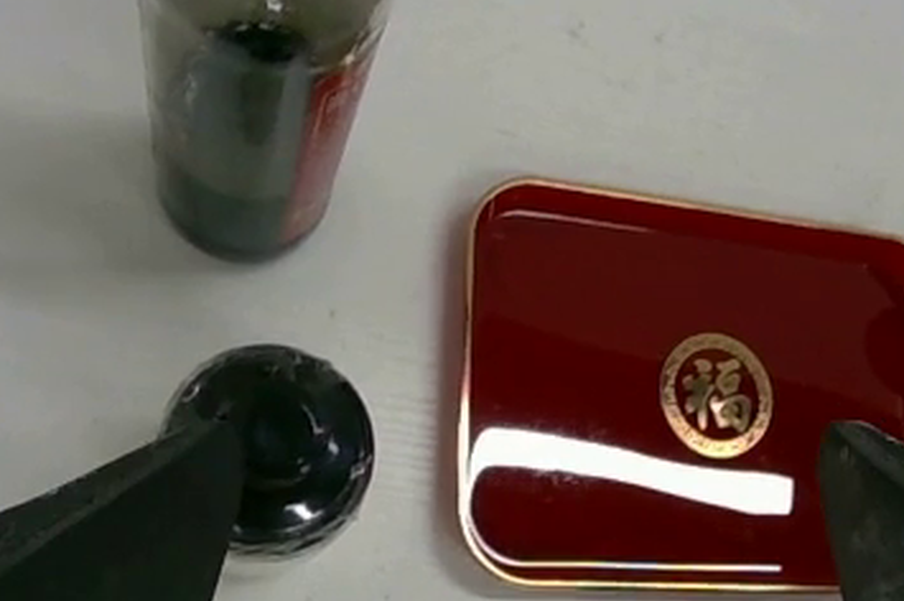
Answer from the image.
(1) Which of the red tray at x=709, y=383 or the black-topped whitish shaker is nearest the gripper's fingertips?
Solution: The black-topped whitish shaker.
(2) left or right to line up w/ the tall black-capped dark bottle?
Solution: Left.
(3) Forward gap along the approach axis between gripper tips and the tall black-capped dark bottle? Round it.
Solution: Around 5 inches.
